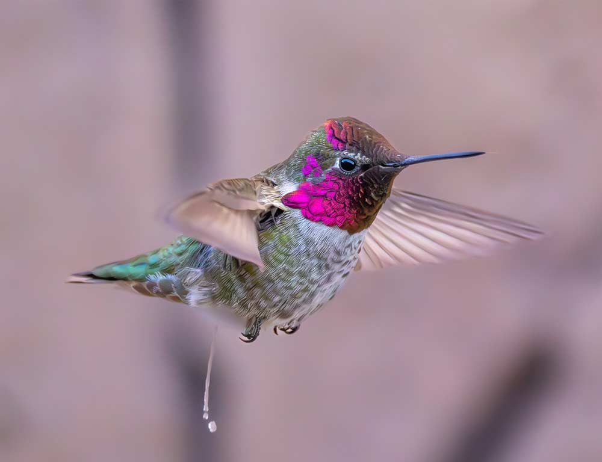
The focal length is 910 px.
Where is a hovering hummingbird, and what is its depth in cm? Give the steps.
Location: (306, 233)
Edges: (68, 280), (537, 229)
Span in pixels = sqrt((537 - 68)^2 + (280 - 229)^2) = 472 px
True span ≈ 9.2 cm
Depth = focal length * true span / span in pixels = 910 * 9.2 / 472 = 17.7 cm
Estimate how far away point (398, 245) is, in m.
0.209
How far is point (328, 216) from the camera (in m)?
0.172
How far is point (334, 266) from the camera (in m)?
0.174
